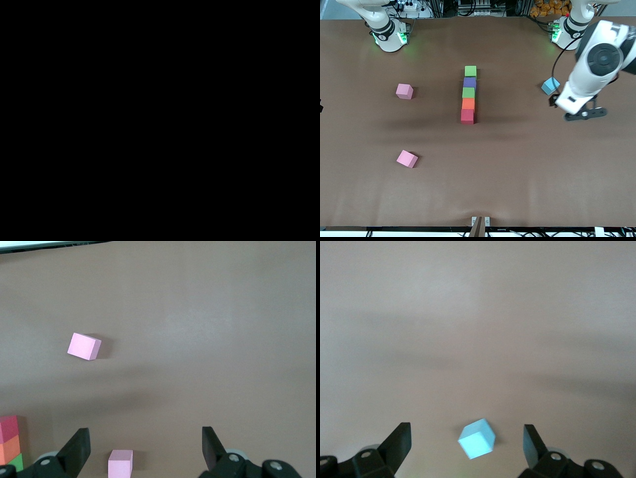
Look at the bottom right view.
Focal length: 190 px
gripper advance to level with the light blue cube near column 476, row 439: 0.269 metres
